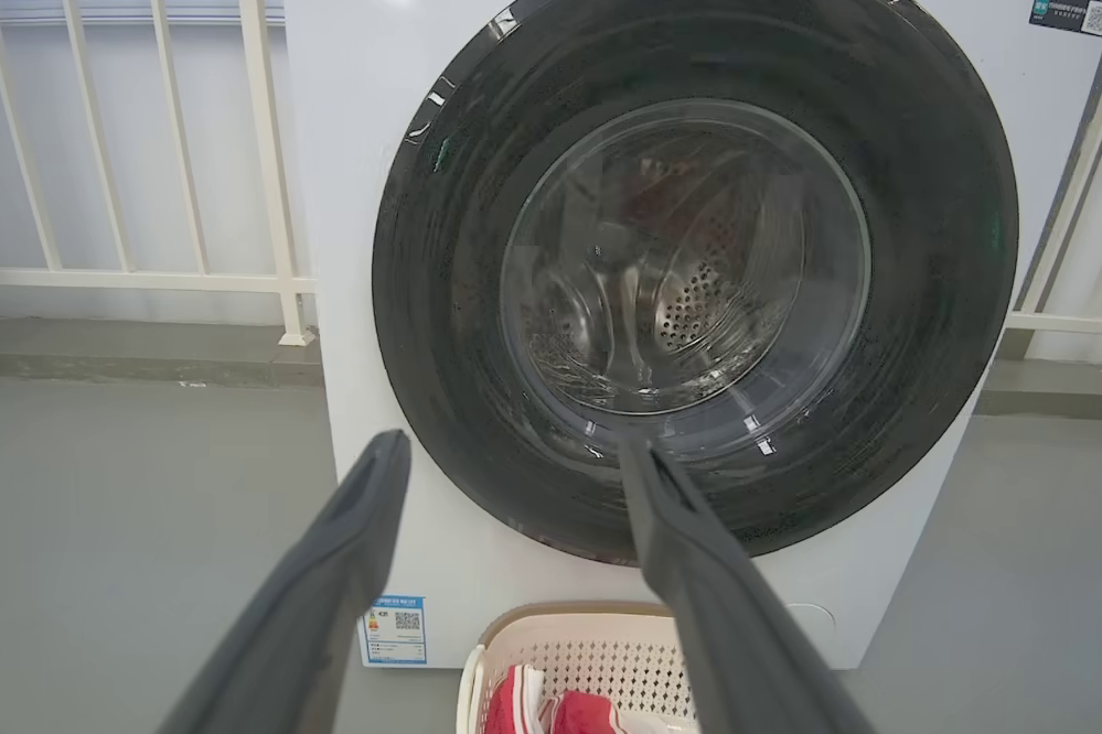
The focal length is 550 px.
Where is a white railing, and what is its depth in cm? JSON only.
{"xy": [284, 284], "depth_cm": 120.9}
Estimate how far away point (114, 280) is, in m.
1.201
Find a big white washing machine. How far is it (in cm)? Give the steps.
Position in the image: (681, 176)
Opposite edges: (319, 315), (1003, 315)
Apparent size = 1003 - 319 = 684 px
Physical size ≈ 50.9 cm
Distance = focal length · physical size / apparent size = 550 · 50.9 / 684 = 40.9 cm
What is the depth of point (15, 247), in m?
1.177
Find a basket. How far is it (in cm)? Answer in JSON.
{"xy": [602, 645], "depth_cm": 55.6}
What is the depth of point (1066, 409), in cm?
120.5
